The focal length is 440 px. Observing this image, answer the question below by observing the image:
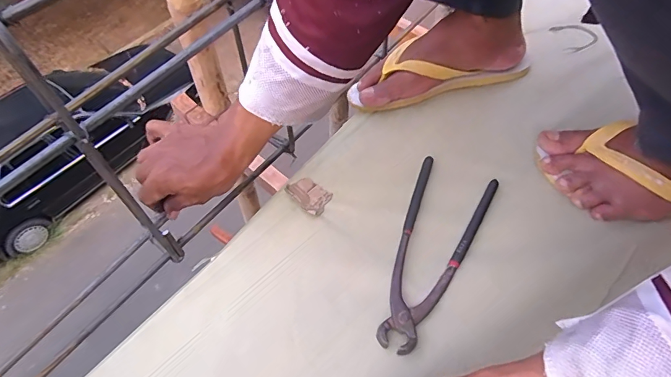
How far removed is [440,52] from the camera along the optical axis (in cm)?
53.0

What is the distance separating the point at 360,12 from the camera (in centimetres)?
33.8

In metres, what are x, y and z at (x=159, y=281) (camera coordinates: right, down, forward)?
(-0.402, 0.213, 1.011)

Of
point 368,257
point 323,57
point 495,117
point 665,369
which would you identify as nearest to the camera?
point 665,369

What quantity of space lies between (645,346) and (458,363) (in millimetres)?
159

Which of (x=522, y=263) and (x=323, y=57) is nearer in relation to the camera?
(x=323, y=57)

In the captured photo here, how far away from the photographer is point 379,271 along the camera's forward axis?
0.439m

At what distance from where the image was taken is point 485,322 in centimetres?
39.5

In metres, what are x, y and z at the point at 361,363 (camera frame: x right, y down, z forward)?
(0.023, 0.155, 0.387)

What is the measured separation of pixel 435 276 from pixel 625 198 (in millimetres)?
208

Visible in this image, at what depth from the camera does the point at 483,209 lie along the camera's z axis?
0.460m

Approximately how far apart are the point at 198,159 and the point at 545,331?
1.189 ft

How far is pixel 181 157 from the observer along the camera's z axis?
1.426 ft

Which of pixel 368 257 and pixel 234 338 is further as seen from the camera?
pixel 368 257

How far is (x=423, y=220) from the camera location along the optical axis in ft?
1.502

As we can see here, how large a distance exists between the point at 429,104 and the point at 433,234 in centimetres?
19.3

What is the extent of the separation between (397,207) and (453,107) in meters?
0.165

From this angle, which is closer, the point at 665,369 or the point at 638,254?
the point at 665,369

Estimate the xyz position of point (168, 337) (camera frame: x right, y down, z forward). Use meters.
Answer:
(-0.155, 0.138, 0.409)

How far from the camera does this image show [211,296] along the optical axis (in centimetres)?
43.1

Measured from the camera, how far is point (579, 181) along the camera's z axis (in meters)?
0.450

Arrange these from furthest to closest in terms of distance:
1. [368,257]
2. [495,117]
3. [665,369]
[495,117] → [368,257] → [665,369]

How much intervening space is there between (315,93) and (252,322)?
222mm
